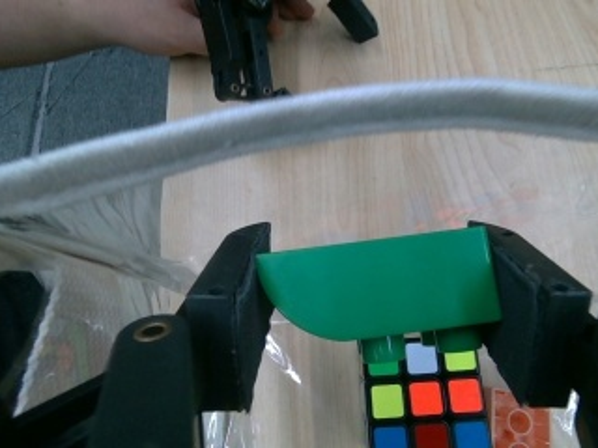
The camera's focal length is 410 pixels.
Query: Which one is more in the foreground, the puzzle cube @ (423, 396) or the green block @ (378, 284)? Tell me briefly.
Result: The green block is closer.
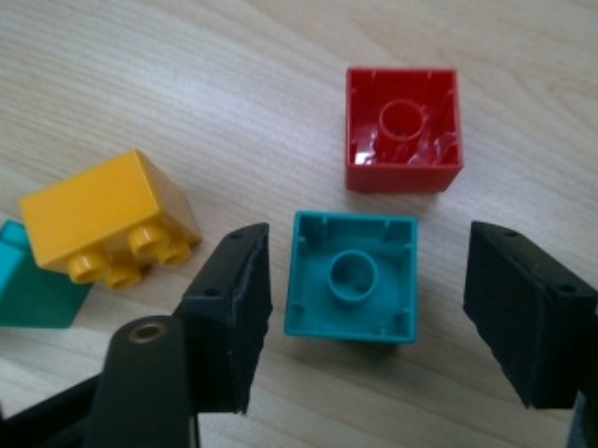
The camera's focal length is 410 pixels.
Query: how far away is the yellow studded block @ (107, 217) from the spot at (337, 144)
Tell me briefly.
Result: Best guess: 7.2 centimetres.
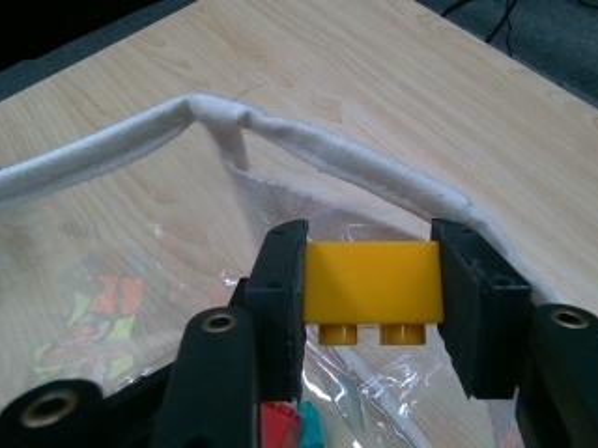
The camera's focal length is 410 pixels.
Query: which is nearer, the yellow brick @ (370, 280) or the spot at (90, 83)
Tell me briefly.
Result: The yellow brick @ (370, 280) is closer.
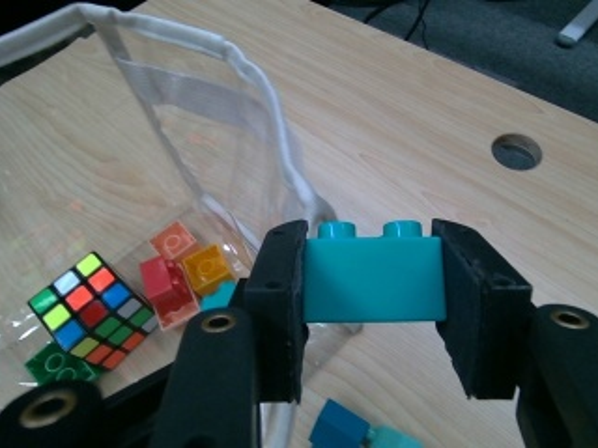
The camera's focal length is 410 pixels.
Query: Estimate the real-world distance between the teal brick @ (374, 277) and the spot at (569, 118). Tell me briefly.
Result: I'd say 42.6 centimetres.
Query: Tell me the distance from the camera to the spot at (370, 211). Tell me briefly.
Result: 37.1 centimetres.
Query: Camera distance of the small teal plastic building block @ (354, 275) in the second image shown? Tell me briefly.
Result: Roughly 11.0 centimetres.
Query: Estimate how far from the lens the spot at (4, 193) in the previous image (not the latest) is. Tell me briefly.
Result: About 10.3 centimetres from the camera.
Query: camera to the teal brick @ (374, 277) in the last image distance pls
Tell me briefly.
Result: Maybe 9.3 centimetres.
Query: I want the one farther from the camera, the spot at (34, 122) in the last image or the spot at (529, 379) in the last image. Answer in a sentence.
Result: The spot at (34, 122) in the last image is the more distant one.
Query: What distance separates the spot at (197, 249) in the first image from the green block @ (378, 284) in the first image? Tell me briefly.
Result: About 21.4 centimetres.
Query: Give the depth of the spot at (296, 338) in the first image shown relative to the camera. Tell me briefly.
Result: I'd say 25.2 centimetres.
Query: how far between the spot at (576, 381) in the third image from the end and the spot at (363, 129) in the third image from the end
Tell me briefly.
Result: Roughly 8.8 centimetres.
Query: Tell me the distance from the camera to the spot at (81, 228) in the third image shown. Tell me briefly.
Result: Depth: 34.0 centimetres.
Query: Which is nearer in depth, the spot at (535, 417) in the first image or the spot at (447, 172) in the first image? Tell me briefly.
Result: The spot at (535, 417) in the first image is nearer.
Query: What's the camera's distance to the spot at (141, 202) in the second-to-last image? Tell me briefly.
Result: Estimated at 34.6 centimetres.
